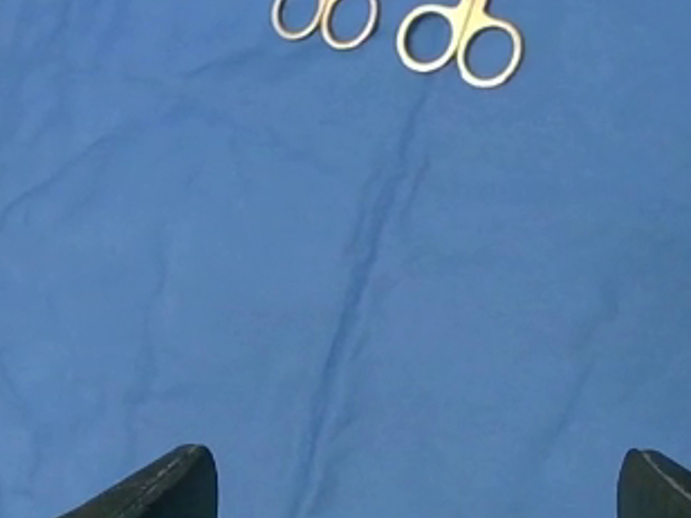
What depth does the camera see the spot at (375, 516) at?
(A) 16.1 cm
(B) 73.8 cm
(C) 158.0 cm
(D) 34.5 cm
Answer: (D) 34.5 cm
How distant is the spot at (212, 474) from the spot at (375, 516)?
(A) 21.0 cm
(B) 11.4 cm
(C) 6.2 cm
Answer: (A) 21.0 cm
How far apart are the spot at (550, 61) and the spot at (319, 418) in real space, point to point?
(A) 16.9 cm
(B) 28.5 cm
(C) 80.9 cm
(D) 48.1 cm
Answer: (A) 16.9 cm
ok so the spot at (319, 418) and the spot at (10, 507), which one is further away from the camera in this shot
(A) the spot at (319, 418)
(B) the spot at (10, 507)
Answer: (B) the spot at (10, 507)
